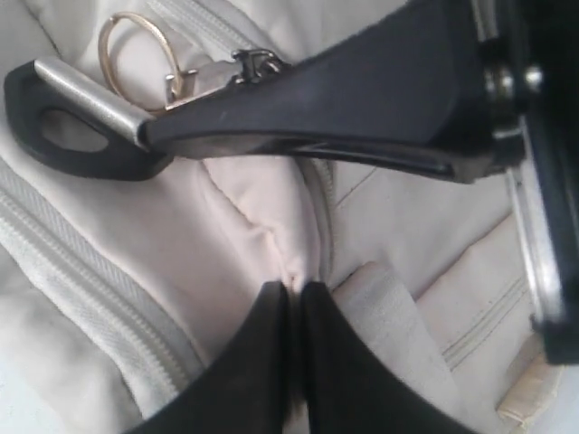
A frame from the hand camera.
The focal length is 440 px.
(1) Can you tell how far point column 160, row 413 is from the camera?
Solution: 6 cm
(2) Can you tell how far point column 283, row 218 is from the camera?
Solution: 12 cm
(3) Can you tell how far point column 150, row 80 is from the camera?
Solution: 14 cm
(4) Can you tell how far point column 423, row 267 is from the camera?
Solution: 20 cm
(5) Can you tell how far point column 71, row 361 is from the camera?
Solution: 11 cm
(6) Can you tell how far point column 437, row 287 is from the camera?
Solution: 20 cm
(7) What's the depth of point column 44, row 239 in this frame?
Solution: 11 cm
